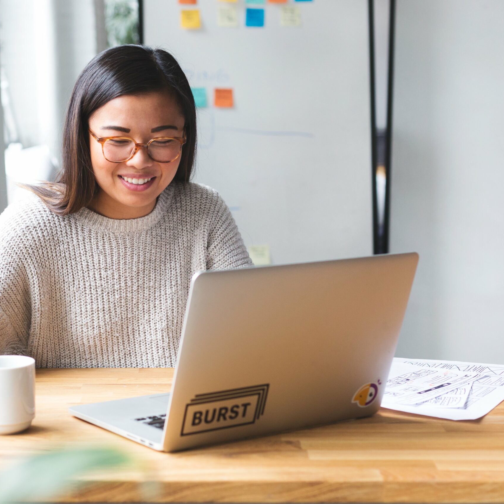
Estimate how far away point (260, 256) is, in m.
2.51
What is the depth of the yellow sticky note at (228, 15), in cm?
238.5
